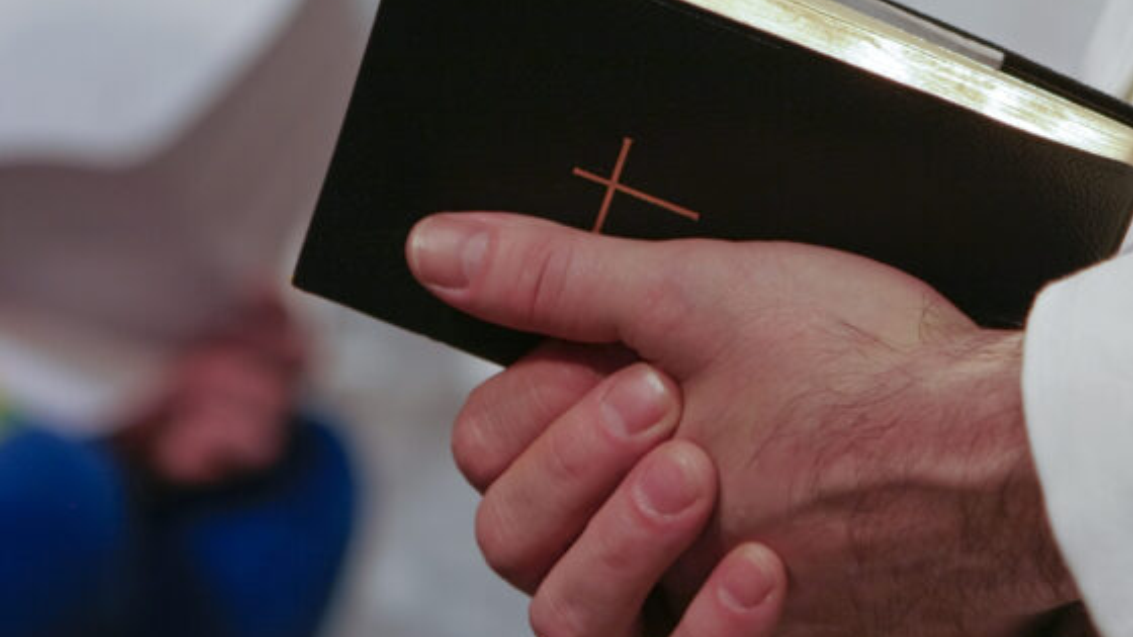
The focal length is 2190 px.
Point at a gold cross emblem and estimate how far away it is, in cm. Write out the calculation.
Pixel: (628, 191)
Endpoints: (573, 168), (701, 219)
Size in pixels = √((701 - 573)² + (219 - 168)²) = 138 px
Physical size ≈ 3.2 cm
Depth = focal length × physical size / size in pixels = 2190 × 3.2 / 138 = 50.8 cm
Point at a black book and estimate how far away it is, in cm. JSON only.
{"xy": [696, 106], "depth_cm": 49.1}
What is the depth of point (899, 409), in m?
0.47
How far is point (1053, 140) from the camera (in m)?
0.48
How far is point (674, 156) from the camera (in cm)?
49.9
